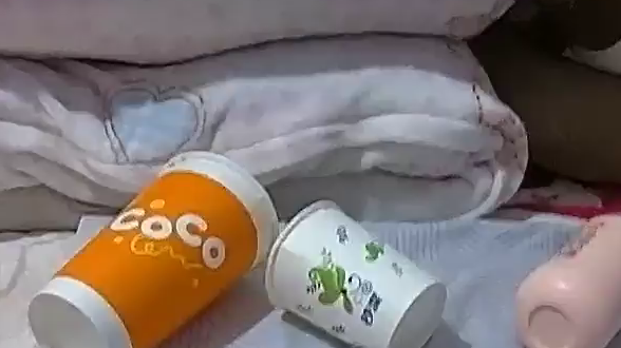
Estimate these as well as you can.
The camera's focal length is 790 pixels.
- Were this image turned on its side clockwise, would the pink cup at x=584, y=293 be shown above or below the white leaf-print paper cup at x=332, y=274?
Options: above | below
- below
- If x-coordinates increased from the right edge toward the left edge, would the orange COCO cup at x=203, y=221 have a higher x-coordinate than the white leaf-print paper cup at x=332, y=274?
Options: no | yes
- yes
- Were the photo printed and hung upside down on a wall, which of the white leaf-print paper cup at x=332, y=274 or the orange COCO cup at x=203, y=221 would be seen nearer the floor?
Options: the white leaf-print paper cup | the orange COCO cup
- the orange COCO cup
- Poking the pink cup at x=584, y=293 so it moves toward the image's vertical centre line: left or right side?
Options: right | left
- right
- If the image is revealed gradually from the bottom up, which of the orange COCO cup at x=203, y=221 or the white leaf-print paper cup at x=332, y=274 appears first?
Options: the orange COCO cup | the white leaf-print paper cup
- the white leaf-print paper cup
